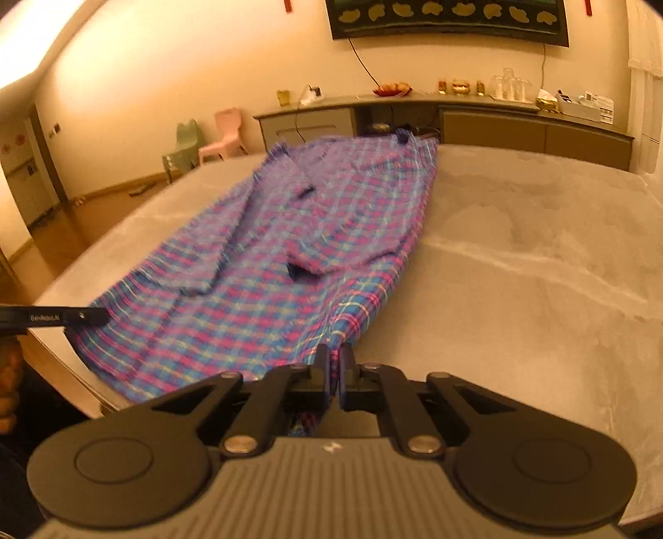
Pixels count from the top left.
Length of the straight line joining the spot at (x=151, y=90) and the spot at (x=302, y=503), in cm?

317.9 cm

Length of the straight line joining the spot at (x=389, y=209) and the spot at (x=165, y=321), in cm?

26.6 cm

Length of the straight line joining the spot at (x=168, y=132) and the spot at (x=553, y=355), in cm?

309.5 cm

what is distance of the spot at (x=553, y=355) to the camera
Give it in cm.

18.0 cm

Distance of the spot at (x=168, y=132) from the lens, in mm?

2352 mm

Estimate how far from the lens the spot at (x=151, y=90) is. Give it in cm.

209.0 cm

